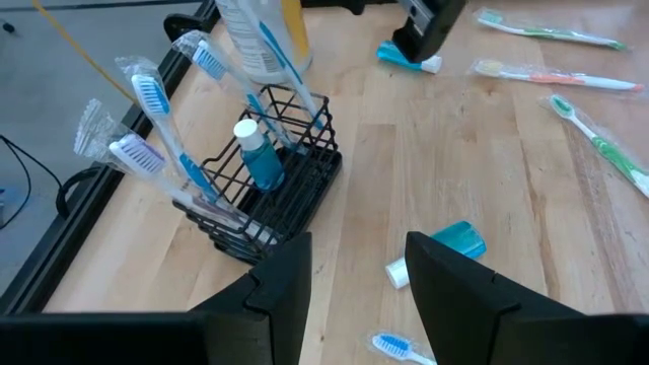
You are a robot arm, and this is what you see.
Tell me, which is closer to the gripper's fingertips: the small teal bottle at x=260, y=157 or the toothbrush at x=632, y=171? The small teal bottle
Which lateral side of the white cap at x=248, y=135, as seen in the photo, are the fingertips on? Right
